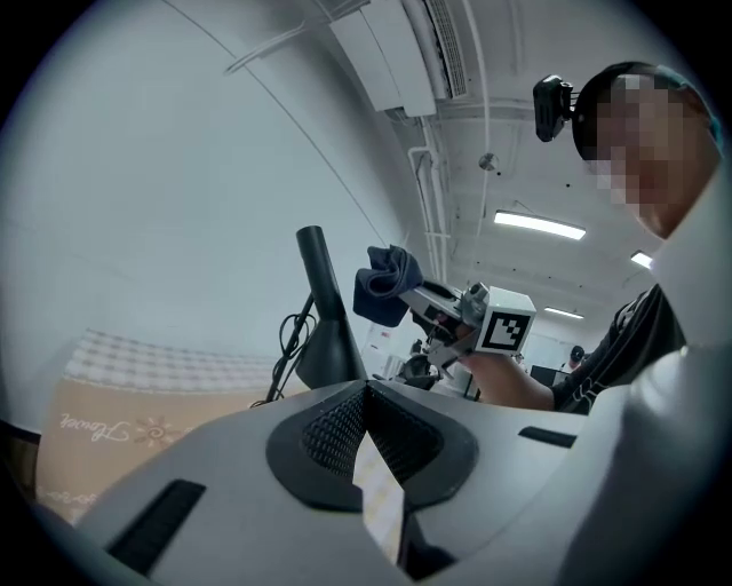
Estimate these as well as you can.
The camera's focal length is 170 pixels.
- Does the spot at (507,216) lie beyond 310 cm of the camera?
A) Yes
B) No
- B) No
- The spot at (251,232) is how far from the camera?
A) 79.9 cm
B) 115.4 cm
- A) 79.9 cm
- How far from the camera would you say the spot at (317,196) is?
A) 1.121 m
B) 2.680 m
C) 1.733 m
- A) 1.121 m
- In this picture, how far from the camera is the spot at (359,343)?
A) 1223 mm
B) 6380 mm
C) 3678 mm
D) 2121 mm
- D) 2121 mm
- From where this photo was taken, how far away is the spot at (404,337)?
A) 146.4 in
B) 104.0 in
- A) 146.4 in
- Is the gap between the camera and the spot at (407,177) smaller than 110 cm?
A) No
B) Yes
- A) No
